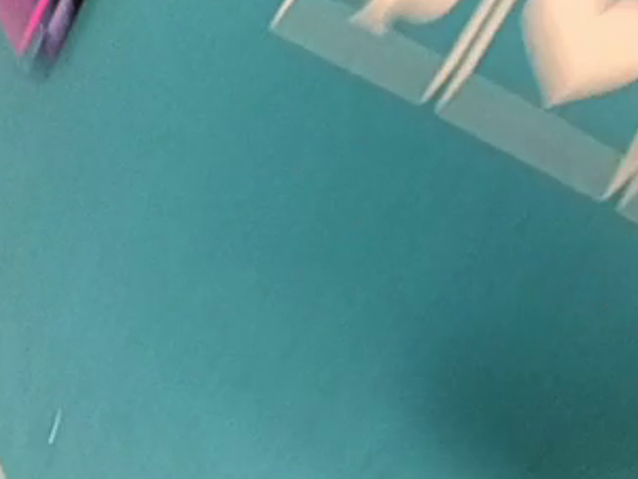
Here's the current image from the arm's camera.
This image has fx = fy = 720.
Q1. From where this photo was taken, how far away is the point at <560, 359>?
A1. 142 millimetres

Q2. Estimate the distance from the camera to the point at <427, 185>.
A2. 152 millimetres

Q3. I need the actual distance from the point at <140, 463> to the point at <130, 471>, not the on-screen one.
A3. 4 millimetres

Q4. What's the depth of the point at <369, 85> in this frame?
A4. 158 millimetres

